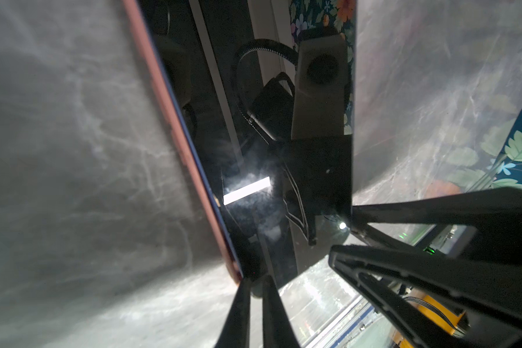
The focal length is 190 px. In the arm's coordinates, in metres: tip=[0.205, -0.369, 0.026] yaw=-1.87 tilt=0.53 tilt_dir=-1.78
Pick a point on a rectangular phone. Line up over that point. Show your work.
Rectangular phone: pixel (187, 158)
Where the gripper would land: (246, 270)
Error right in the image ≈ -0.021 m
Error up in the image ≈ 0.062 m
Image right, in the arm's axes = (cos(yaw), sin(yaw)) = (cos(-1.87), sin(-1.87)) = (-0.295, -0.956)
Image up, in the arm's axes = (-sin(yaw), cos(yaw)) = (0.956, -0.295)
Move = error right × image right + error up × image up = -0.021 × (-0.295, -0.956) + 0.062 × (0.956, -0.295) = (0.065, 0.002) m
Goal = tip + move = (0.205, -0.369) + (0.065, 0.002) = (0.270, -0.367) m
Distance to move = √(0.065² + 0.002²) = 0.065 m
Lined up to begin with (within 0.02 m)? 0.065 ≥ 0.02, so no
